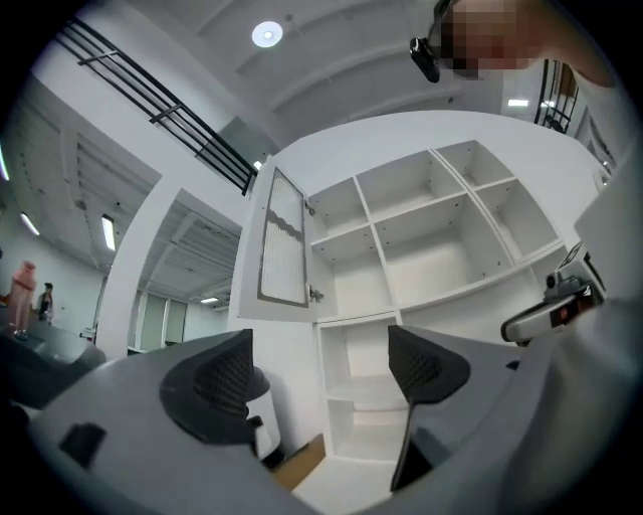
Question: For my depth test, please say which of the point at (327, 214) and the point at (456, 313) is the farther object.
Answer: point at (327, 214)

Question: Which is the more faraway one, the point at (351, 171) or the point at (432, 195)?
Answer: point at (351, 171)

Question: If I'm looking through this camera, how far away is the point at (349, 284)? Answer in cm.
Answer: 76.4

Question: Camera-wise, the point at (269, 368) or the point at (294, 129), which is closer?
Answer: point at (269, 368)

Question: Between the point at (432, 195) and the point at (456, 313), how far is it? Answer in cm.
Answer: 62.4

